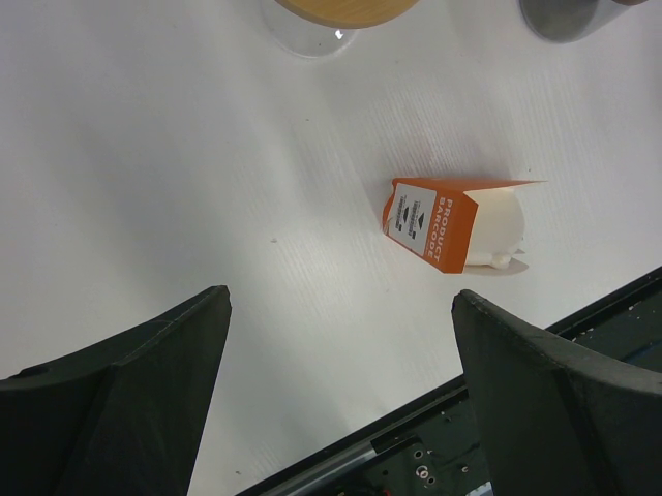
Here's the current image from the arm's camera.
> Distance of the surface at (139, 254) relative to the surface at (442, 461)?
37.8 cm
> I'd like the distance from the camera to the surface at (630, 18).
38.0 cm
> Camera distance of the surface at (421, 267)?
39.2 cm
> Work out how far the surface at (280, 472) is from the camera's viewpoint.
40.9 cm
